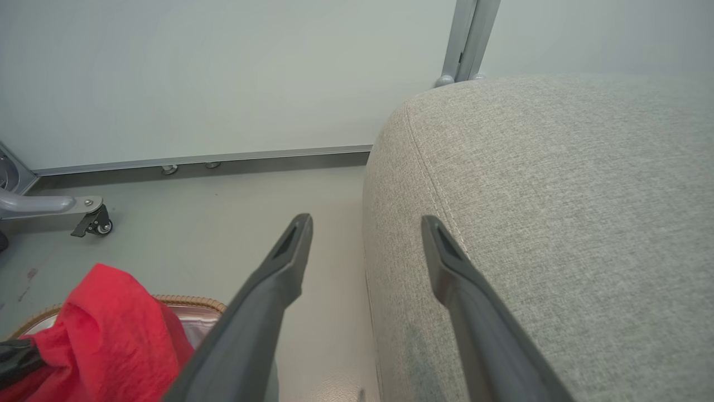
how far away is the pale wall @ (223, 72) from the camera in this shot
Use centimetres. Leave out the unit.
50.1

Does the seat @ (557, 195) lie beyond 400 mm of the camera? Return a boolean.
false

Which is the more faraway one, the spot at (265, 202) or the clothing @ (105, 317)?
spot at (265, 202)

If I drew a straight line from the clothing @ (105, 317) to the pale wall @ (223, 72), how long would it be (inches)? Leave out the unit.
18.1

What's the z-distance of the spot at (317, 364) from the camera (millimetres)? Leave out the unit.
413

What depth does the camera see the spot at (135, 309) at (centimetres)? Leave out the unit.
19.7

